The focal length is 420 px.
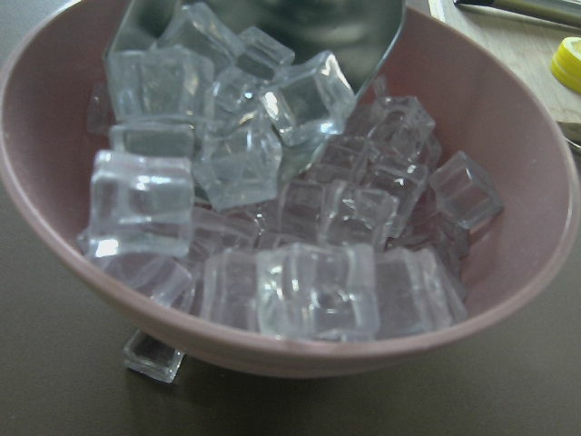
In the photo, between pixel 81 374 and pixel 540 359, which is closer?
pixel 81 374

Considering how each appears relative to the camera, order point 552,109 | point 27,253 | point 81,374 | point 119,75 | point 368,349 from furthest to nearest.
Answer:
1. point 552,109
2. point 27,253
3. point 81,374
4. point 119,75
5. point 368,349

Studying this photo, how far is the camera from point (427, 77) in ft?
0.72

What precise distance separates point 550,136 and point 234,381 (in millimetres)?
165

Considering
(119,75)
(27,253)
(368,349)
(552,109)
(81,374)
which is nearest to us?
(368,349)

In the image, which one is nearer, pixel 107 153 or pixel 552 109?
pixel 107 153

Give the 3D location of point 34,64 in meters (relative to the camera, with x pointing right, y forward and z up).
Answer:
(-0.090, 0.148, 0.055)

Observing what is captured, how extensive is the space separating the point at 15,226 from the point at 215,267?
0.489ft

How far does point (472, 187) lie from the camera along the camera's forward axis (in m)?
0.18

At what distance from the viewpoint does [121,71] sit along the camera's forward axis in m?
0.15

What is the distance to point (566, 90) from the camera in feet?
1.14

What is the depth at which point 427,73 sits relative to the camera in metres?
0.22

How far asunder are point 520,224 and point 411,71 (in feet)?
0.33

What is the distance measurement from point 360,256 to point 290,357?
0.150 ft

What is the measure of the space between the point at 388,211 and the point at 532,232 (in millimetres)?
53

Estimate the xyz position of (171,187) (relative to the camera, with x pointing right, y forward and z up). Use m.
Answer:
(-0.037, 0.129, 0.010)

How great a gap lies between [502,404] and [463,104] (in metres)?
0.14

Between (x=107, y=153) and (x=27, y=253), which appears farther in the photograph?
(x=27, y=253)

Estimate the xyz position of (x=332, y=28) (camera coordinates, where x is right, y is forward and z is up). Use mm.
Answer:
(19, 190, 86)

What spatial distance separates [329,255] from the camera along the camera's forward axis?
132 millimetres

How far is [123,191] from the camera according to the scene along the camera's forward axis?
12.3 cm

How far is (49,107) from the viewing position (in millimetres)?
156

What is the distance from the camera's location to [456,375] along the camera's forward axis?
200mm
